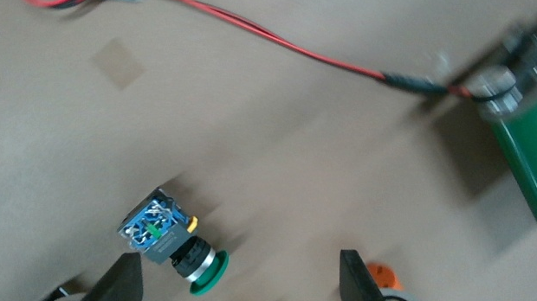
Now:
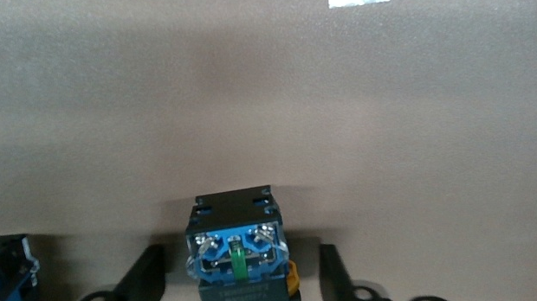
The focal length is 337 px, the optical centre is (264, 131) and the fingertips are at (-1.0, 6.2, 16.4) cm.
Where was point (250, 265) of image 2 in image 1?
[158, 228]
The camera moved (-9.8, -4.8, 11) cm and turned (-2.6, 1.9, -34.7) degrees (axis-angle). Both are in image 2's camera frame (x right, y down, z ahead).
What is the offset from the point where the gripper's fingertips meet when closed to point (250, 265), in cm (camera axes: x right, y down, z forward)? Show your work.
Same point in image 1: (158, 228)
Lens distortion: small
Corrected for the turn = (158, 228) rotated by (2.6, -1.9, 34.7) degrees = (115, 133)
Disparity in x = 115 - 250 = -135 px
Pixels from centre = 115 - 264 = -149 px
Depth = (focal length · move right - pixels from centre · move ahead) / disparity = (337 · (-9.8) - (-149) · 11) / (-135) = (-3302.6 - (-1639)) / (-135) = -1663.6 / (-135) = 12.3 cm
Right of the camera = (x - centre x) · depth / focal length = (250 - 264) · 12.3 / 337 = -0.5 cm
Down from the camera = (y - centre y) · depth / focal length = (265 - 131) · 12.3 / 337 = 4.9 cm
Offset = (right, down, depth) - fingertips = (-0.5, 4.9, 12.3) - (-1.0, 6.2, 16.4) = (0.5, -1.3, -4.1) cm
Between the fingers? maybe
